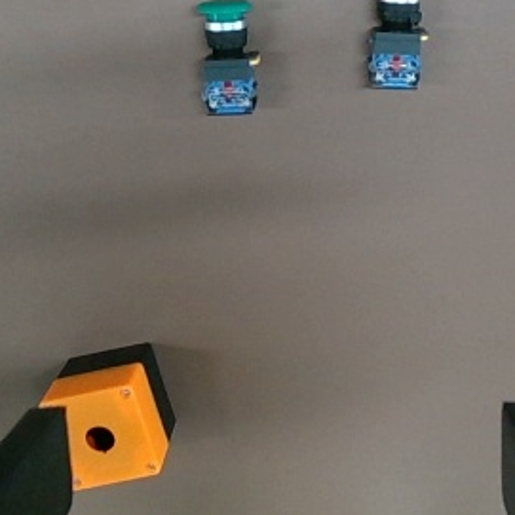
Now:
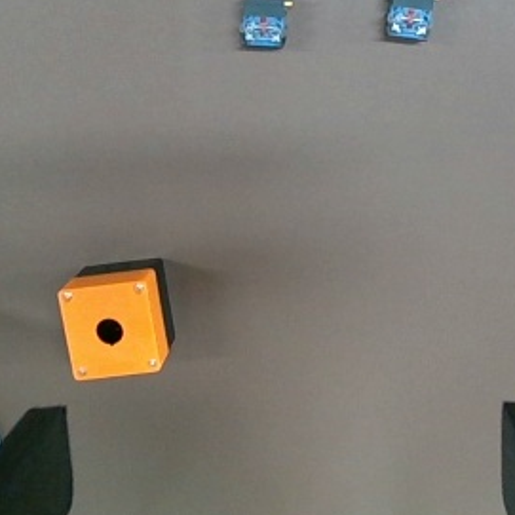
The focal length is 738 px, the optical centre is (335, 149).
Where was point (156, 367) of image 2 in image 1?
[156, 469]
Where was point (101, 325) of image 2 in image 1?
[90, 434]
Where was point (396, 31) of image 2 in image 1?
[381, 81]
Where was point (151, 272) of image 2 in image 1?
[138, 368]
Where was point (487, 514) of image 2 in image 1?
out of view
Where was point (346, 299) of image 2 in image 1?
[355, 366]
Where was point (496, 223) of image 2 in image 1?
[512, 272]
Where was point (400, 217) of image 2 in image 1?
[405, 276]
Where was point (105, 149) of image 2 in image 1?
[72, 235]
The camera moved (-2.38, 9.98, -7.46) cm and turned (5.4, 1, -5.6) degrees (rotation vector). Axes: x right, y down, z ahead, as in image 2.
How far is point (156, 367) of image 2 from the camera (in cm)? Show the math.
In image 1: (156, 469)
Lens distortion: small
With the camera's turn undone = (156, 469) rotated by (-5.4, -1, 5.6) degrees = (98, 536)
Disparity in y = 536 - 367 = 169 px
Pixels from centre = 536 - 149 = 387 px
Depth = (focal length * move down - pixels from centre * move ahead) / disparity = (738 * 9.98 - 387 * (-7.46)) / 169 = (7365.24 - (-2887.02)) / 169 = 10252.26 / 169 = 60.7 cm
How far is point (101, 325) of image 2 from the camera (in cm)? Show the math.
In image 1: (90, 434)
Lens distortion: small
With the camera's turn undone = (90, 434) rotated by (-5.4, -1, 5.6) degrees = (34, 492)
Disparity in y = 492 - 325 = 167 px
Pixels from centre = 492 - 149 = 343 px
Depth = (focal length * move down - pixels from centre * move ahead) / disparity = (738 * 9.98 - 343 * (-7.46)) / 167 = (7365.24 - (-2558.78)) / 167 = 9924.02 / 167 = 59.4 cm
